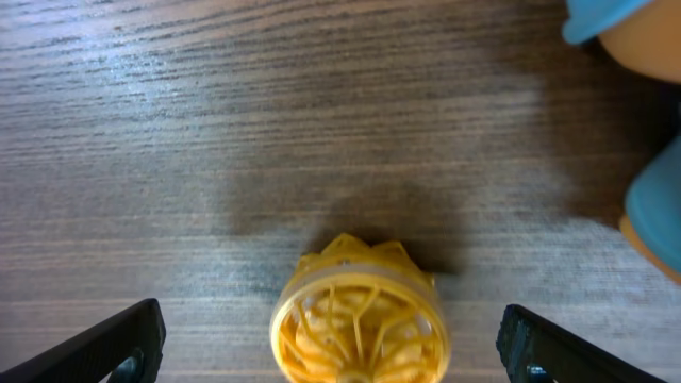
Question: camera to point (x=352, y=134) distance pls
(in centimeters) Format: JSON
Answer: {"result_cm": 10.0}

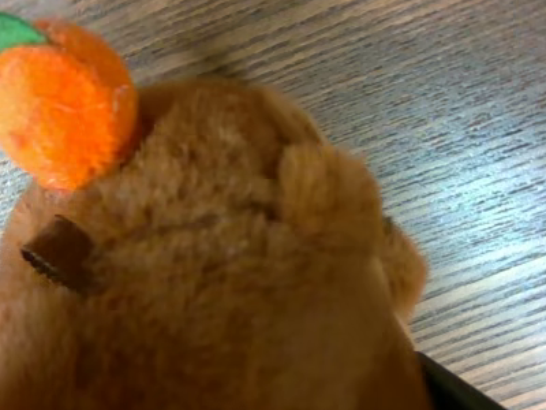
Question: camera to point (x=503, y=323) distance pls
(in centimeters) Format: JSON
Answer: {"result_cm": 13.5}

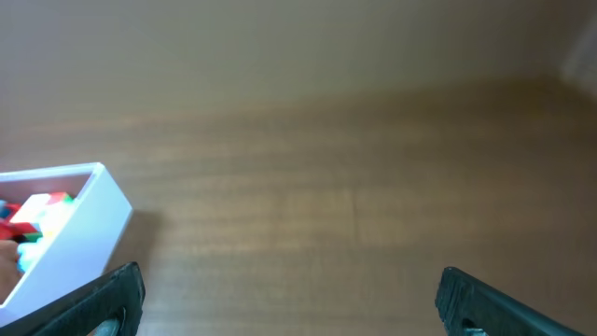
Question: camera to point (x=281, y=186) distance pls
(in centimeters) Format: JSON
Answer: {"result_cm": 46.3}

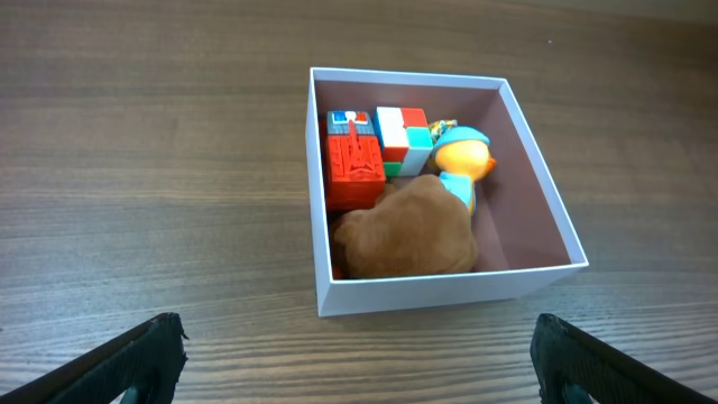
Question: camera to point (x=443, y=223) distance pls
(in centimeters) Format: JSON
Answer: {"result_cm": 26.2}

